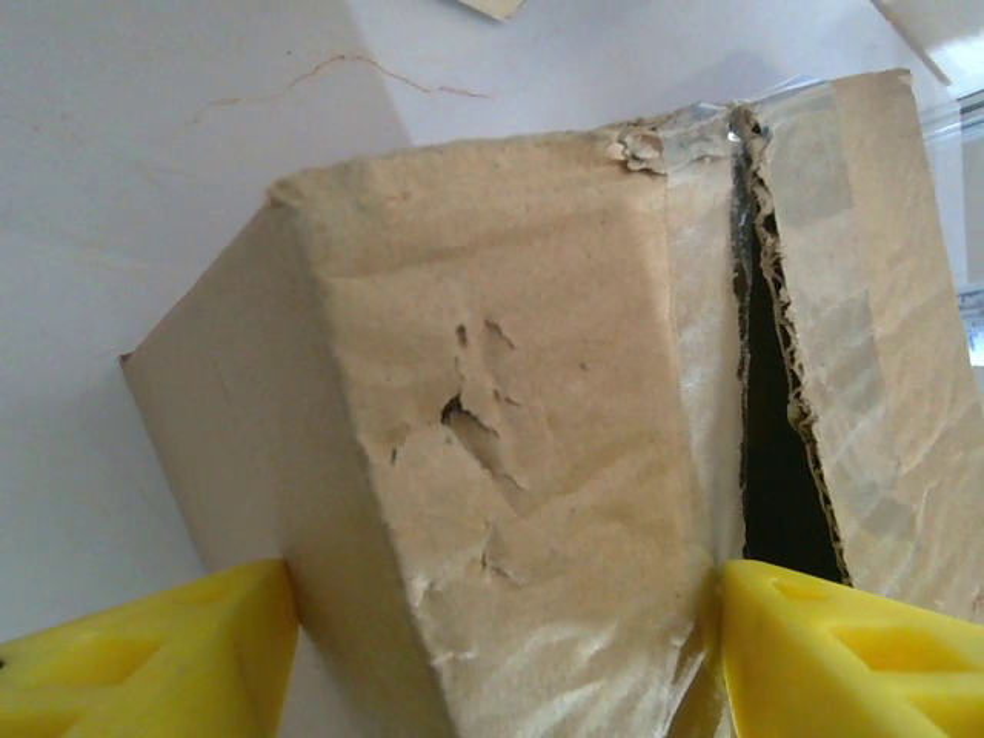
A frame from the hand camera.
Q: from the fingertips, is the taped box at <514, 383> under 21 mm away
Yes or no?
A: No
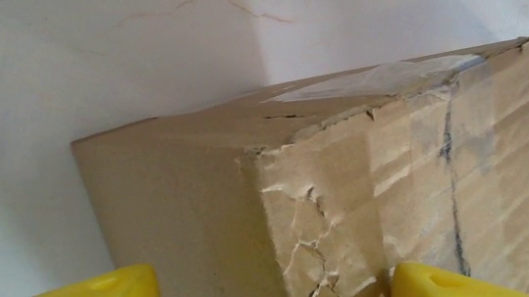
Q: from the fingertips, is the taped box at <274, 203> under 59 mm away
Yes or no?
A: Yes
